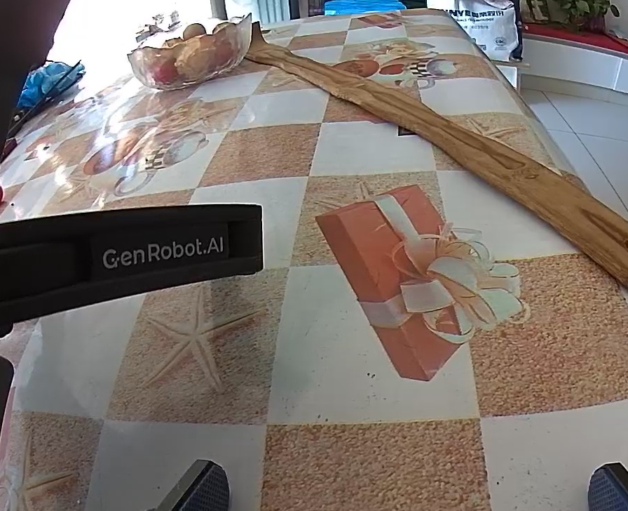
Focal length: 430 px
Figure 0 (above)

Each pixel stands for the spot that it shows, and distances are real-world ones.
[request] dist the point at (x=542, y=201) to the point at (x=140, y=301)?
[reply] 17.2 centimeters
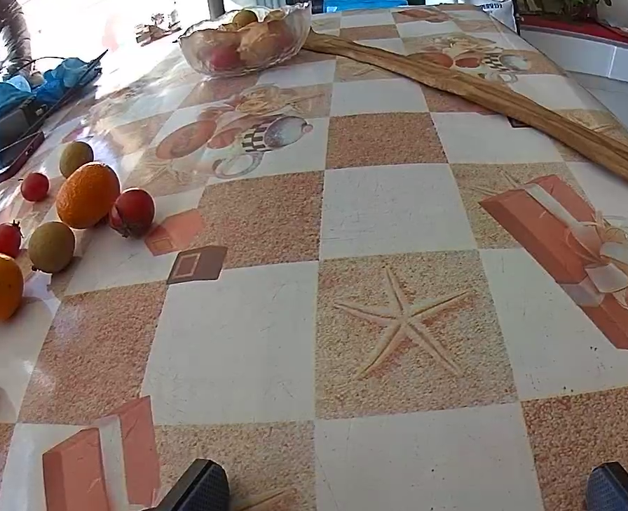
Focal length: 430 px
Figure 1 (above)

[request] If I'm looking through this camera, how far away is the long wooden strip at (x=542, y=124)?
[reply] 21.8 centimeters
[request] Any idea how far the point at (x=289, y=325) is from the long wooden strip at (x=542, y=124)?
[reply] 18.4 centimeters
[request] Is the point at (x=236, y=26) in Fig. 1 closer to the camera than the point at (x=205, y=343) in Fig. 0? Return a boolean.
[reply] false
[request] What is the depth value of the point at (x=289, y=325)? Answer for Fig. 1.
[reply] 14.8 centimeters
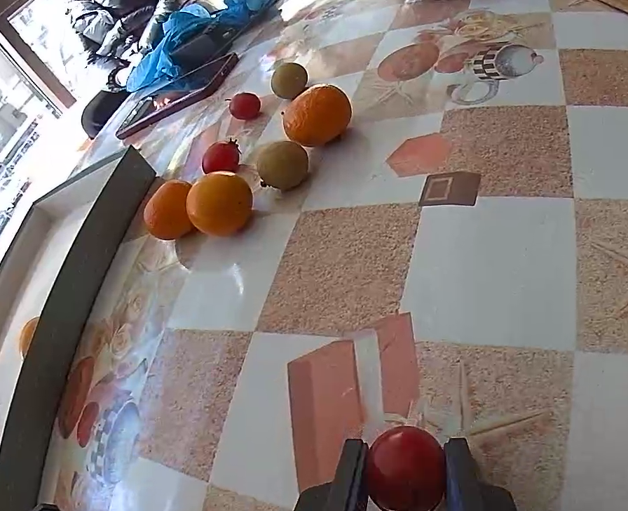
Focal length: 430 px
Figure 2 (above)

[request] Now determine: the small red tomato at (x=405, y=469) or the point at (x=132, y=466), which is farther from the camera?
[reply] the point at (x=132, y=466)
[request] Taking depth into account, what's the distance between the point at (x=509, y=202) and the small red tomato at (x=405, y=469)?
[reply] 11.3 centimeters
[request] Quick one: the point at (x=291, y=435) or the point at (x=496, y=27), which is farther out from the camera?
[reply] the point at (x=496, y=27)
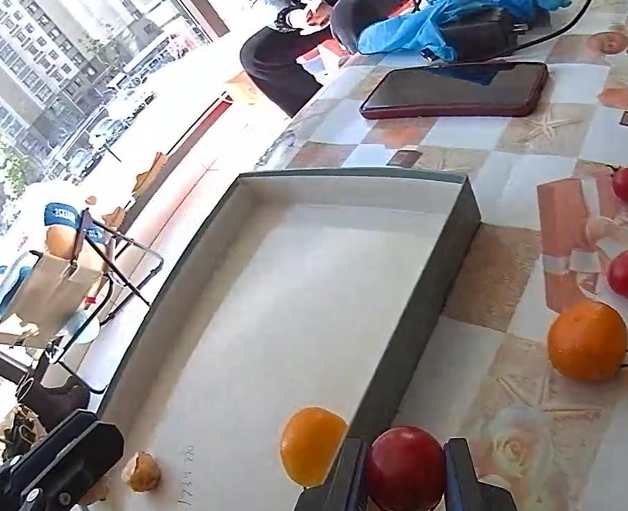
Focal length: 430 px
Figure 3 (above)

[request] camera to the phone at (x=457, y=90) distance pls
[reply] 33.4 centimeters
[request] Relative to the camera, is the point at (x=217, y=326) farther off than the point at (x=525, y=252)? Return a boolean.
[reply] true
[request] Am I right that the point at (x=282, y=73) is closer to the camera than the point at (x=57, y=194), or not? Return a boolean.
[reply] false
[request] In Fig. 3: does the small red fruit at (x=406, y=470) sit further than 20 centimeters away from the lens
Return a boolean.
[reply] false
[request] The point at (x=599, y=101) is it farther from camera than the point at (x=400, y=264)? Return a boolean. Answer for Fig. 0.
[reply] true
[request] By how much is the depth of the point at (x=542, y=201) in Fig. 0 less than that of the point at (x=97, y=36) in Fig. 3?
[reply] 204.4 centimeters
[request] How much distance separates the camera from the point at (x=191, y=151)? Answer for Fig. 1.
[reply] 26.2 centimeters
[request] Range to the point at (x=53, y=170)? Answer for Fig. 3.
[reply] 220.9 centimeters
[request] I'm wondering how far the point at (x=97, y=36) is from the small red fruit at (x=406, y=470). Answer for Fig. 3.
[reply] 292.4 centimeters
